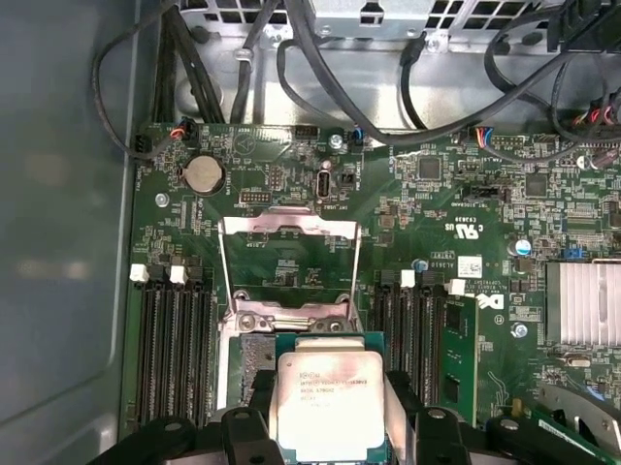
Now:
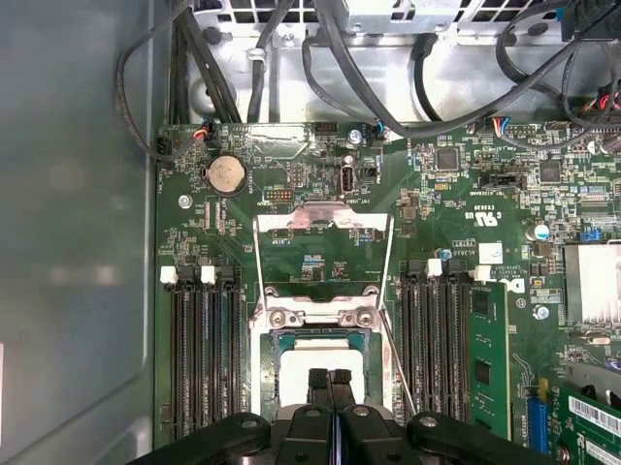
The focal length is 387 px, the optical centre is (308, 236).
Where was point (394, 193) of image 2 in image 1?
[373, 200]
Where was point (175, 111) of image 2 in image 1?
[159, 109]
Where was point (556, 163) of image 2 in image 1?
[543, 177]
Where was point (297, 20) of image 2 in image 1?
[284, 22]
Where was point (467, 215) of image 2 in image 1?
[447, 226]
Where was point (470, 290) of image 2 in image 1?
[444, 303]
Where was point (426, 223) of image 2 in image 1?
[404, 232]
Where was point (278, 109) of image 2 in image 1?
[263, 111]
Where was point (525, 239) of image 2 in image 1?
[506, 254]
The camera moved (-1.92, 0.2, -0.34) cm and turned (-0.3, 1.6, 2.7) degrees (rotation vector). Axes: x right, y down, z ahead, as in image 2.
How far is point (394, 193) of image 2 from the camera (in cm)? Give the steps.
In image 1: (373, 200)
Lens distortion: small
Corrected for the turn = (373, 200) rotated by (0.3, -1.6, -2.7) degrees = (360, 195)
Parallax in x = 360 - 394 = -34 px
Pixels from centre = 360 - 308 = 52 px
Depth = (focal length * move right - pixels from centre * move ahead) / parallax = (387 * (-1.92) - 52 * (-0.34)) / (-34) = (-743.04 - (-17.68)) / (-34) = -725.36 / (-34) = 21.3 cm
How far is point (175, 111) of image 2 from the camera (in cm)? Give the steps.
In image 1: (159, 109)
Lens distortion: small
Corrected for the turn = (159, 109) rotated by (0.3, -1.6, -2.7) degrees = (140, 113)
Parallax in x = 140 - 175 = -35 px
Pixels from centre = 140 - 308 = -168 px
Depth = (focal length * move right - pixels from centre * move ahead) / parallax = (387 * (-1.92) - (-168) * (-0.34)) / (-35) = (-743.04 - 57.12) / (-35) = -800.16 / (-35) = 22.9 cm
